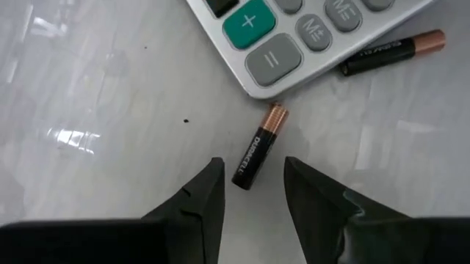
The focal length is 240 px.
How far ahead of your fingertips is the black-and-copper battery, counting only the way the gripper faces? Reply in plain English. I'd say 0.9 cm.
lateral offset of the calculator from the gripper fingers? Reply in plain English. Close to 1.6 cm to the right.
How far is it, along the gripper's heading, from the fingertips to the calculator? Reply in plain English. About 2.1 cm along the axis.
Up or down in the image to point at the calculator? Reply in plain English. Go up to aim at the calculator.
